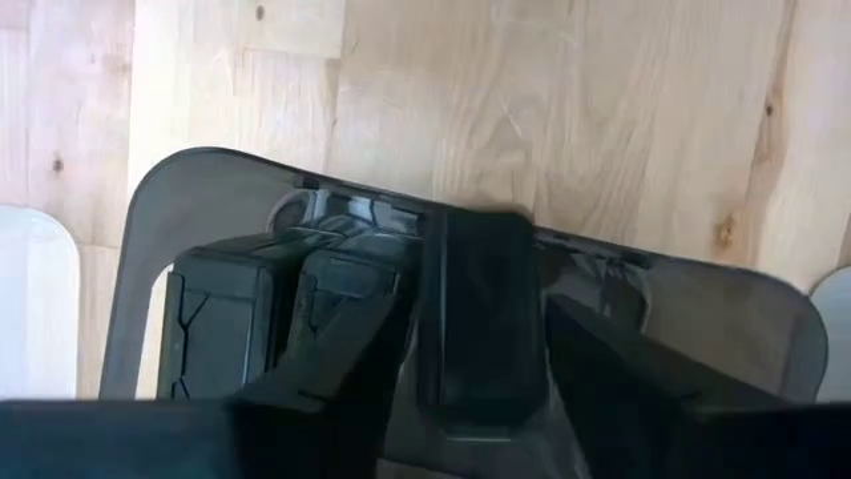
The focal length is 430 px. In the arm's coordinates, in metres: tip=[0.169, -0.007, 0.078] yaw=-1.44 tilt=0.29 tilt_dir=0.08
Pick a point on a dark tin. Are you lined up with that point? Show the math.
Dark tin: pixel (478, 313)
Spot straight below the gripper: (468, 319)
Offset right in the image ≈ 0.001 m
Offset up in the image ≈ 0.004 m
Image right, in the arm's axes = (cos(yaw), sin(yaw)) = (cos(-1.44), sin(-1.44)) = (0.130, -0.991)
Image up, in the arm's axes = (-sin(yaw), cos(yaw)) = (0.991, 0.130)
Move = offset right * image right + offset up * image up = 0.001 * (0.130, -0.991) + 0.004 * (0.991, 0.130) = (0.004, 0.000) m
Target = tip + move = (0.169, -0.007) + (0.004, 0.000) = (0.173, -0.007) m
Length of the move = sqrt(0.004^2 + 0.000^2) = 0.004 m
Lined up (within 0.02 m)? 0.004 < 0.02, so yes
